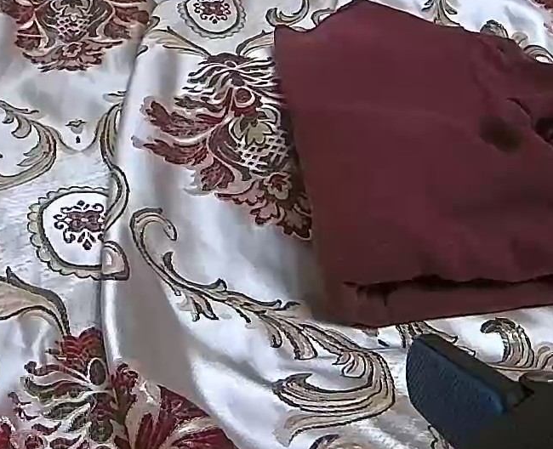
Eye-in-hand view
What's the depth to pixel (x=48, y=247)? Give it in mm. Digits only.
339

Pixel (x=37, y=57) and pixel (x=54, y=345): which is further from the camera?
pixel (x=37, y=57)

Which is closest to the camera between pixel (x=107, y=315) and pixel (x=440, y=144)?
pixel (x=107, y=315)

Give the depth of pixel (x=470, y=341) relative to the camera. Give it in mm. Digits only.
326

Is it more than 150 mm from the camera to pixel (x=418, y=221)?
Yes.

Measure the straight-line distance from pixel (x=37, y=57) to pixel (x=107, y=315). Give it in mm. Digits only.
306

